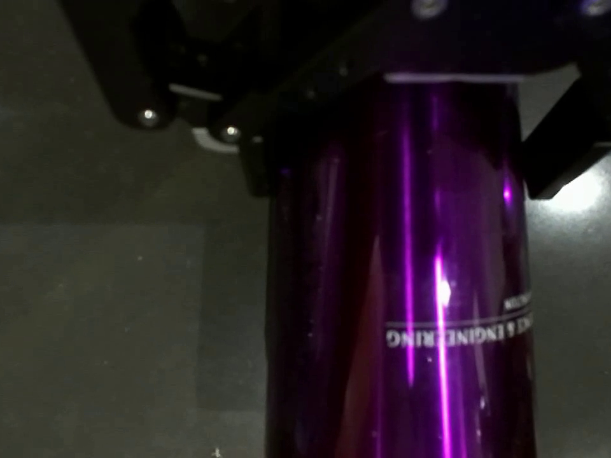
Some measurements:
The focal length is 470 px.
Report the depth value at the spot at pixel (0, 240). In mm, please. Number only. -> 183
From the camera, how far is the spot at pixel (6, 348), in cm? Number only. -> 21
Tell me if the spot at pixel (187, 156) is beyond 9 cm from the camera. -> Yes.
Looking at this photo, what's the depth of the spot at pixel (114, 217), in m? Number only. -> 0.18
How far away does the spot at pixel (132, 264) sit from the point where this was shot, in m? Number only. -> 0.19
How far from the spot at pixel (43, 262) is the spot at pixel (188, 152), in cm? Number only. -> 8
